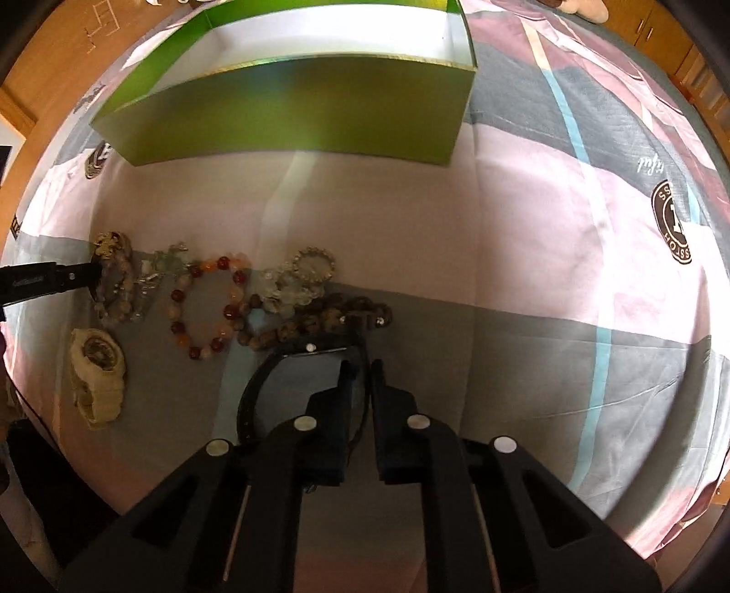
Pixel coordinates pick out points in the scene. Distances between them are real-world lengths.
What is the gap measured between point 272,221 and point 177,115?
0.330 ft

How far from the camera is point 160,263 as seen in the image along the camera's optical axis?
0.147 m

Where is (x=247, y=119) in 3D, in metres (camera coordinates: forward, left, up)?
(0.129, 0.065, 0.103)

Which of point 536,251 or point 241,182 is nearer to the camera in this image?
point 536,251

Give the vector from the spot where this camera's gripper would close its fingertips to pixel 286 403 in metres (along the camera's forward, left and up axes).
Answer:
(-0.004, 0.037, -0.014)

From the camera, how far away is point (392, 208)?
0.475 feet

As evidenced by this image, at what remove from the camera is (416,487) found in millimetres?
112

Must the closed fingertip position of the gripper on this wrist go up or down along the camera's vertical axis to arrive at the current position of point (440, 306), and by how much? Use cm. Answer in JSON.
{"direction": "up", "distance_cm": 3.2}

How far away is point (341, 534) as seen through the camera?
0.352ft

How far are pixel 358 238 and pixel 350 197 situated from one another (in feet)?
0.084

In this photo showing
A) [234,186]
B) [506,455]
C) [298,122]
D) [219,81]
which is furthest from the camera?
[234,186]

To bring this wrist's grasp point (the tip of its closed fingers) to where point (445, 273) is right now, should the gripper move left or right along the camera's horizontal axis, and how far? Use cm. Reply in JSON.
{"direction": "right", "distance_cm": 4.1}

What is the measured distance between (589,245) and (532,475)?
0.152 meters

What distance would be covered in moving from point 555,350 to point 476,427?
0.195 ft

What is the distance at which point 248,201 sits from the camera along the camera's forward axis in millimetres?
152

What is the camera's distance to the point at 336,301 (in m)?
0.131

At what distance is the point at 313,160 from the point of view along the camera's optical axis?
0.511 ft

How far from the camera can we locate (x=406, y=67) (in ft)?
0.285

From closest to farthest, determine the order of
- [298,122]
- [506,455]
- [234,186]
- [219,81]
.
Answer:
[506,455] → [219,81] → [298,122] → [234,186]

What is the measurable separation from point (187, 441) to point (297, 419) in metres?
0.099

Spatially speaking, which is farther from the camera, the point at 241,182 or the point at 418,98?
the point at 241,182

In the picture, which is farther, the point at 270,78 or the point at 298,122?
the point at 298,122

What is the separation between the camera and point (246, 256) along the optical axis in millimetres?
144

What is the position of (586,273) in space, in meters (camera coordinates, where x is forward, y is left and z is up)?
(0.129, -0.136, 0.015)

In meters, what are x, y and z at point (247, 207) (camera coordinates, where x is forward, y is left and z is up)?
(0.151, 0.067, 0.053)

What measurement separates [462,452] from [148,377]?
17.2 cm

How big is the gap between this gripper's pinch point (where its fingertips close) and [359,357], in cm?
1.4
